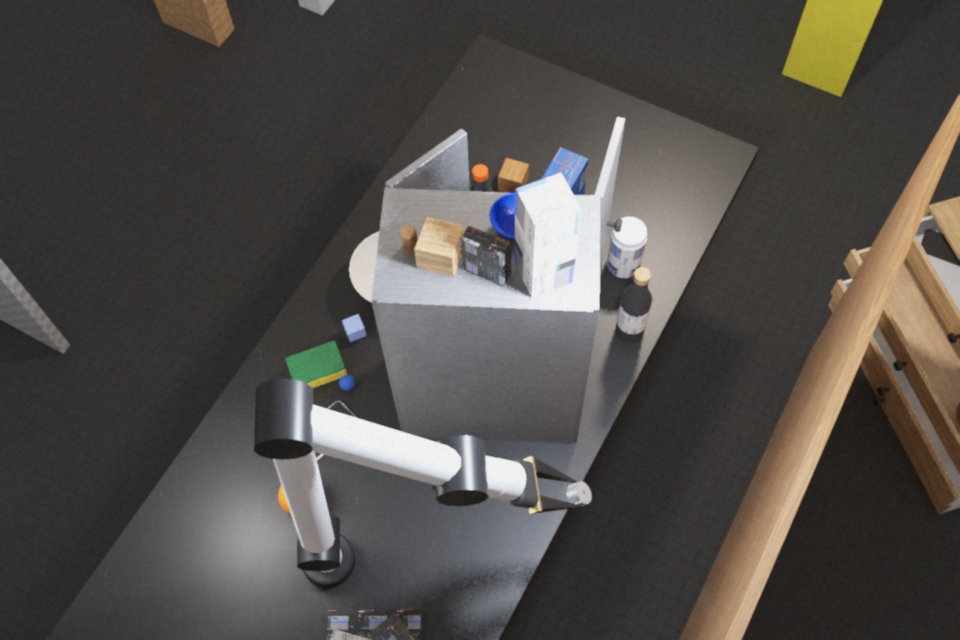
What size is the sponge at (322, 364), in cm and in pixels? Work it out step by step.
True size ≈ 10.4 cm
Edges: (291, 375), (340, 358)
Size in pixels = √((340 − 291)² + (375 − 358)²) = 52 px
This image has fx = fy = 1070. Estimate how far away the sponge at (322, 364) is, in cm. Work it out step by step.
Depth = focal length × true size ÷ size in pixels = 1070 × 10.4 ÷ 52 = 214.0 cm
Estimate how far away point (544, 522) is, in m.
2.047
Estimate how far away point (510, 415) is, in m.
2.008
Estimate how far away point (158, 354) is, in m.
3.085
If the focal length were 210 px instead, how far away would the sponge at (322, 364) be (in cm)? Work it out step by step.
Depth = focal length × true size ÷ size in pixels = 210 × 10.4 ÷ 52 = 42.0 cm
